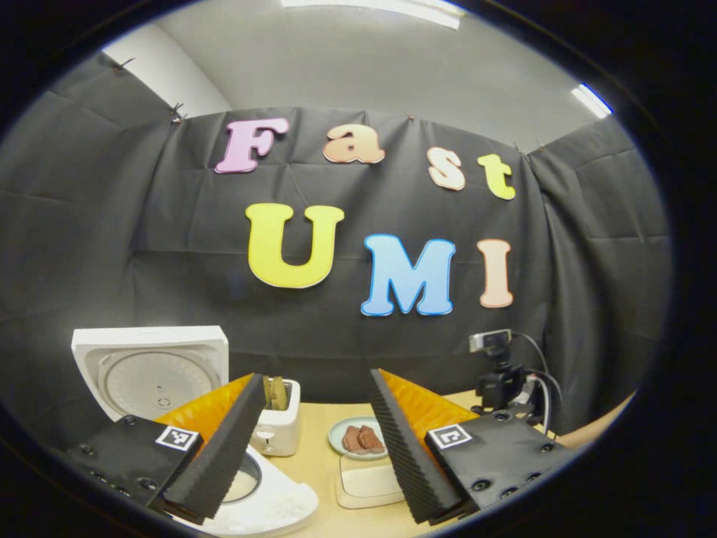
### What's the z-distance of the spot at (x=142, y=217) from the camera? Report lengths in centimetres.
The camera is 68.8 cm from the spot at (x=142, y=217).

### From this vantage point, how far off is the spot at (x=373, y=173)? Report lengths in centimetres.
90.5 cm, roughly.

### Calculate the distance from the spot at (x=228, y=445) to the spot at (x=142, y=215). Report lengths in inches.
About 44.0 in, straight-line.

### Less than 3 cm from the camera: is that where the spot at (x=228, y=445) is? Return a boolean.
false

